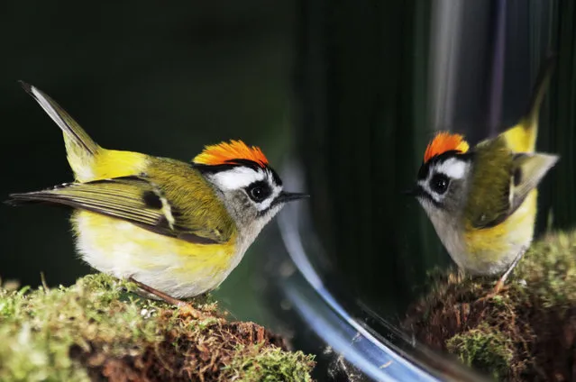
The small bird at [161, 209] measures 3 centimetres across.
